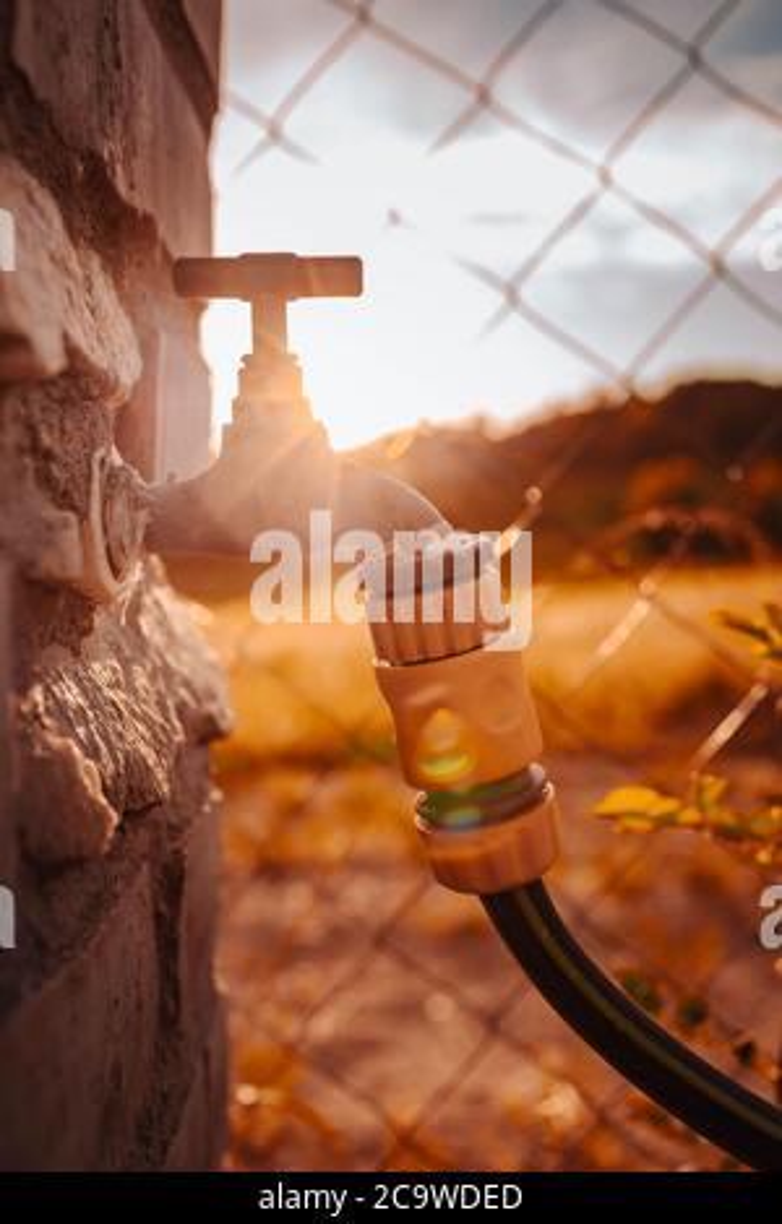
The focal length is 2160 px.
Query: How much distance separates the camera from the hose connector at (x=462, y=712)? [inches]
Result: 18.9
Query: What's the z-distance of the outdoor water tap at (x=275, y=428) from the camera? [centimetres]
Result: 51.5
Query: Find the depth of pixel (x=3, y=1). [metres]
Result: 0.408
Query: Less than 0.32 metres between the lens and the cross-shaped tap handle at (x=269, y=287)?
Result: No
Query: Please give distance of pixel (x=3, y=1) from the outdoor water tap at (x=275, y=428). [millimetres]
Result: 137
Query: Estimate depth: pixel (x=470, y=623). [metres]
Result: 0.477
